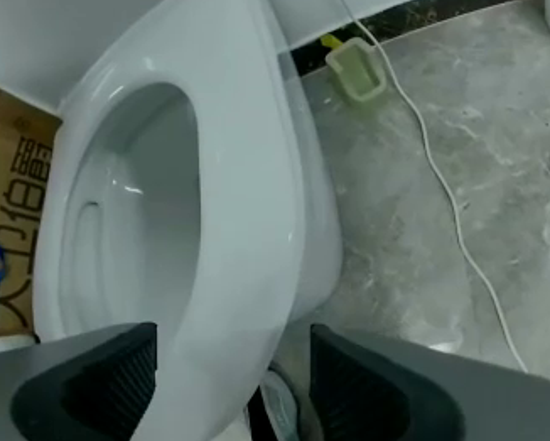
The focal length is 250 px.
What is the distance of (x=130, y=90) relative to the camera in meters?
0.235

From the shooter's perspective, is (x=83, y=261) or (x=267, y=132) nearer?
(x=267, y=132)

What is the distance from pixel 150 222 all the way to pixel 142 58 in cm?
24.8

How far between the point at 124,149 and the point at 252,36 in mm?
279

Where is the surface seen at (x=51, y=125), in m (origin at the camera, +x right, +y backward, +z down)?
(-0.452, -0.378, -0.192)

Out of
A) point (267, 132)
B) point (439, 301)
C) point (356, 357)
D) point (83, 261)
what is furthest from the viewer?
point (439, 301)

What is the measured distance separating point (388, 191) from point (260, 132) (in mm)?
422

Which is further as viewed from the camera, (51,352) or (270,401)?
(270,401)

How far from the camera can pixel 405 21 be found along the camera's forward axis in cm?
51.4

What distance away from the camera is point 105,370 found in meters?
0.055

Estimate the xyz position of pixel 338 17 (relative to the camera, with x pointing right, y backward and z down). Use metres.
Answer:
(0.166, -0.498, -0.464)

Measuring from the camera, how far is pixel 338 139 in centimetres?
57.3

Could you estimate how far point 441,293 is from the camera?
42.7cm

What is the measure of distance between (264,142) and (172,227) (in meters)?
0.294

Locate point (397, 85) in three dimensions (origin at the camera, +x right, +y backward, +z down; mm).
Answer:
(291, -530, -301)

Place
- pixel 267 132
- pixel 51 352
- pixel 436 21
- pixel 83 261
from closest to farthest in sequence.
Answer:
pixel 51 352 → pixel 267 132 → pixel 83 261 → pixel 436 21

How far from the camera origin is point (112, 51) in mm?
239

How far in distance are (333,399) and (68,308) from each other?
0.996 ft

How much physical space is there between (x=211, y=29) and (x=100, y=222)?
0.313 metres

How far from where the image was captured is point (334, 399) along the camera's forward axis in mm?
82

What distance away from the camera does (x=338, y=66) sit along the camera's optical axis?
0.501 meters

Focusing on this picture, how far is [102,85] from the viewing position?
248 millimetres

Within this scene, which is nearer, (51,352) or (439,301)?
(51,352)
